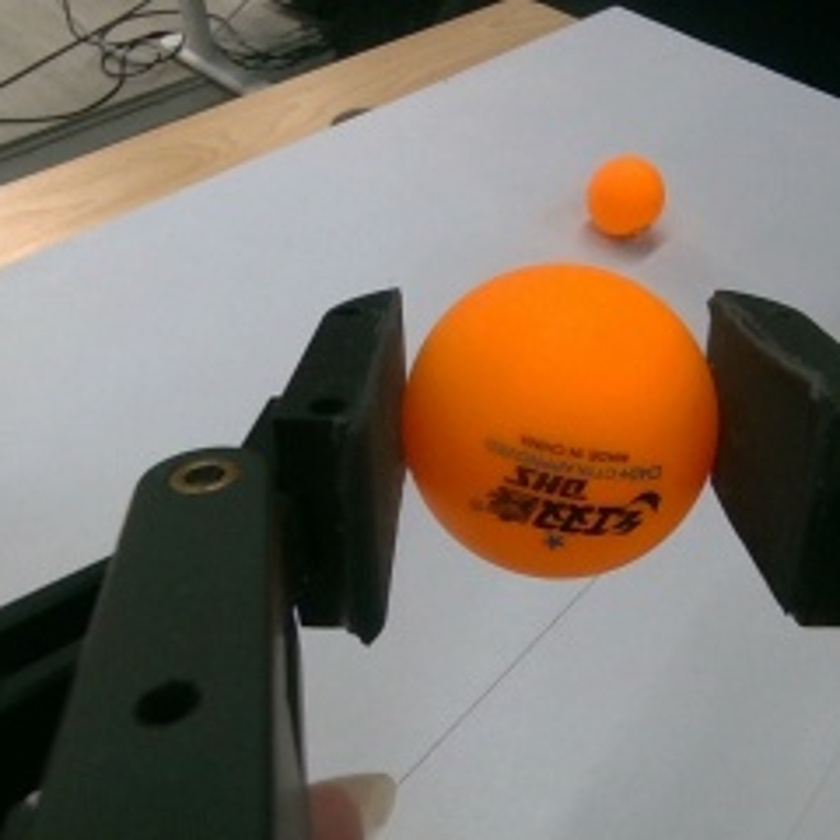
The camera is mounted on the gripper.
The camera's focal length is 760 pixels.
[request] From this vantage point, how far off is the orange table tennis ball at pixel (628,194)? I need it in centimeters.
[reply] 37.5
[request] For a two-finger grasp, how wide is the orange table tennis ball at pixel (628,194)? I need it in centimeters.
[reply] 3.6
